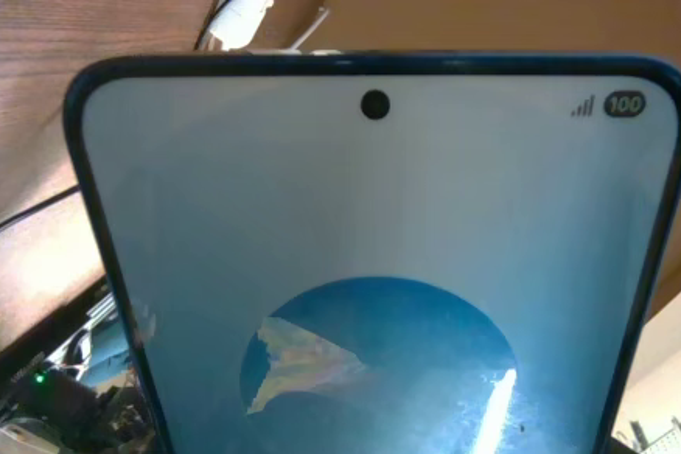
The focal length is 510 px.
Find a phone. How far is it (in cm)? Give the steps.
Position in the image: (381, 218)
Endpoints: (120, 307), (646, 307)
Size in the image = 646 - 120 = 526 px
Physical size ≈ 7.6 cm
Distance = focal length * physical size / size in the image = 510 * 7.6 / 526 = 7.4 cm
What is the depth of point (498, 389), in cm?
7.9
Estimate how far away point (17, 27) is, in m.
0.246
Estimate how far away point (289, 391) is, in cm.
8.0
